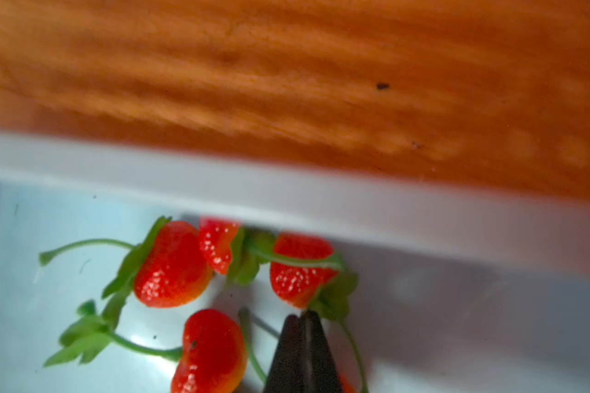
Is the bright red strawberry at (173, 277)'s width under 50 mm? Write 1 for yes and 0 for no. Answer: 1
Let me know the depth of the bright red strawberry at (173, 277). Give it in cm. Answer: 10.2
